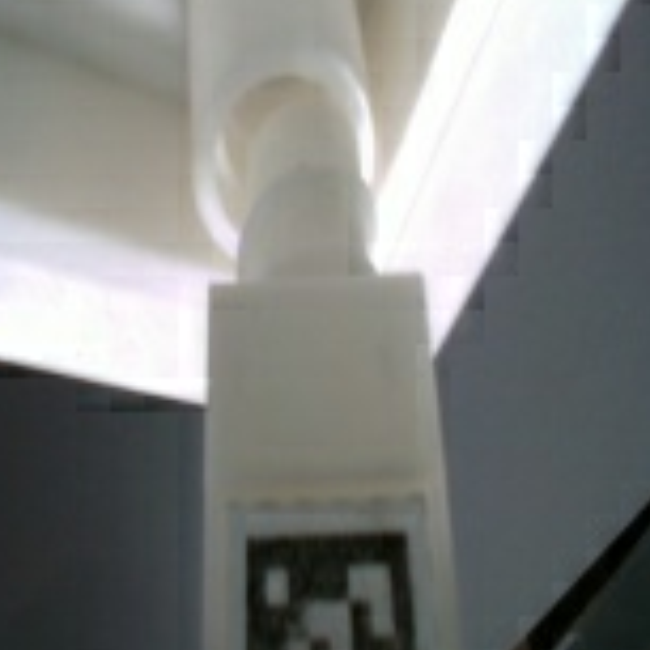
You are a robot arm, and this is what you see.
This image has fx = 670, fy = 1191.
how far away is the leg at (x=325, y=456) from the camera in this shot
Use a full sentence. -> The distance between the lens and the leg at (x=325, y=456) is 0.078 m.
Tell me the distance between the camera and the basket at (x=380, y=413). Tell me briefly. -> I can't tell, because I don't see any basket.
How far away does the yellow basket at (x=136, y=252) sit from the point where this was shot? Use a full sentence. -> I don't see the yellow basket anywhere in the frame.
